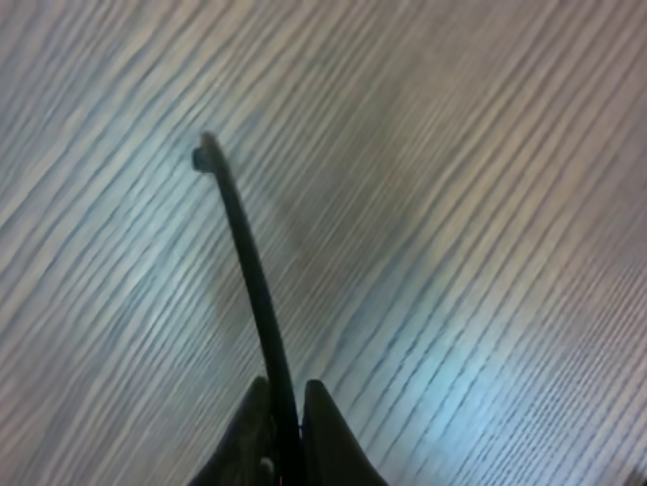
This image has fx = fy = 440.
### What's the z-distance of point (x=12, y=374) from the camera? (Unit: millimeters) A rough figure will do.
204

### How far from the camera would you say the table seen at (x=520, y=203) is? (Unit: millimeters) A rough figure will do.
238

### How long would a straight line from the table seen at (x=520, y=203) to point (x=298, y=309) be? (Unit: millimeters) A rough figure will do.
131

